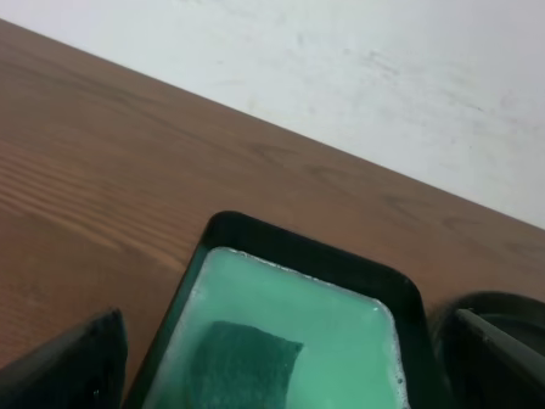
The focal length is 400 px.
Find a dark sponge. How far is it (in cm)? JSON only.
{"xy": [243, 359], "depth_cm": 23.4}
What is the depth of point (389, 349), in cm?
31.4
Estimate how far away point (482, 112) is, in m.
0.576
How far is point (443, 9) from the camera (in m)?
0.520
